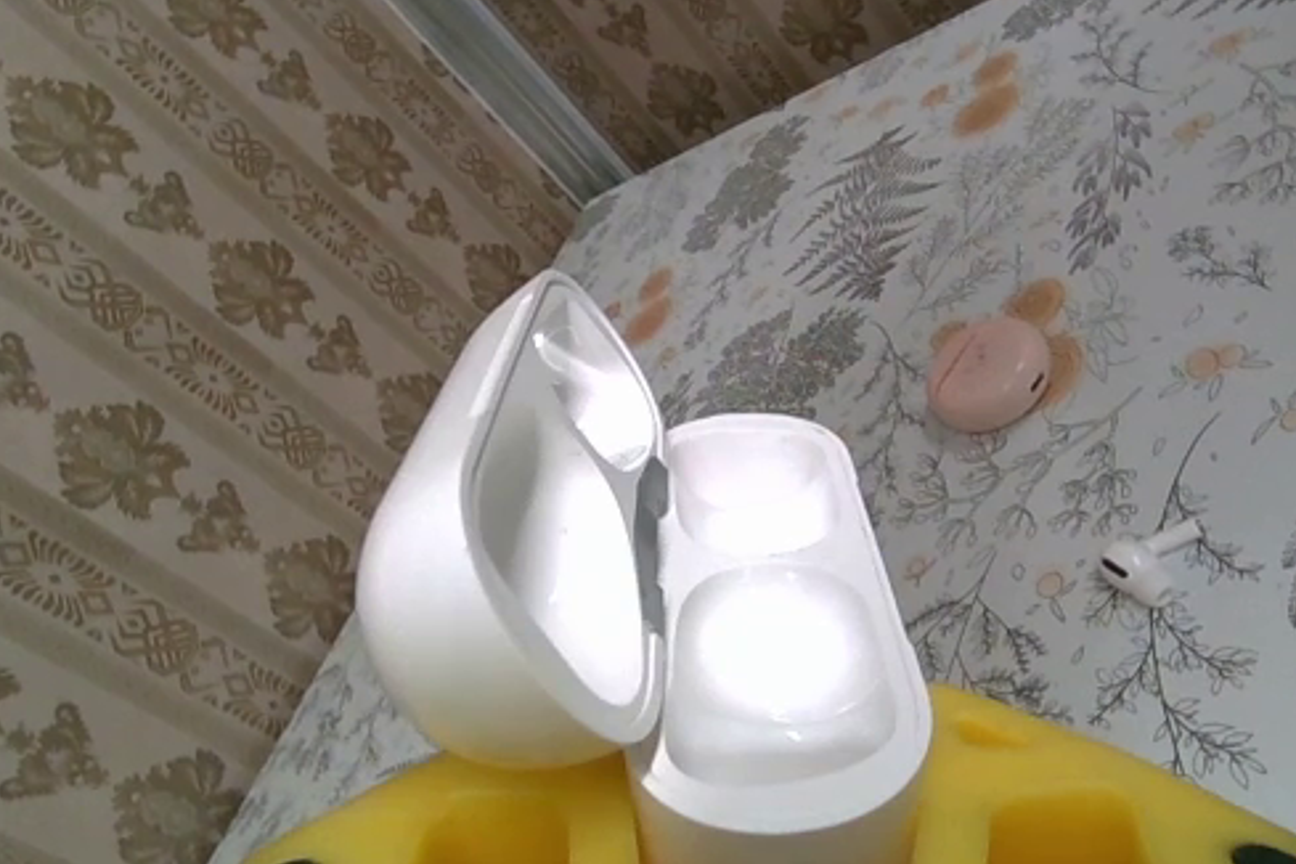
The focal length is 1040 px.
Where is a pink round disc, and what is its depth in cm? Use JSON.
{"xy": [992, 367], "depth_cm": 38.6}
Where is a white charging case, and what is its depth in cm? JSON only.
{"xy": [592, 584], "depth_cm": 7.1}
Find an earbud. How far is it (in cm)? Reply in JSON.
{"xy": [1133, 565], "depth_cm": 29.8}
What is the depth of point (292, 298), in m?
0.68
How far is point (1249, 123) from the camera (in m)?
0.42
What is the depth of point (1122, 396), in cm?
36.3
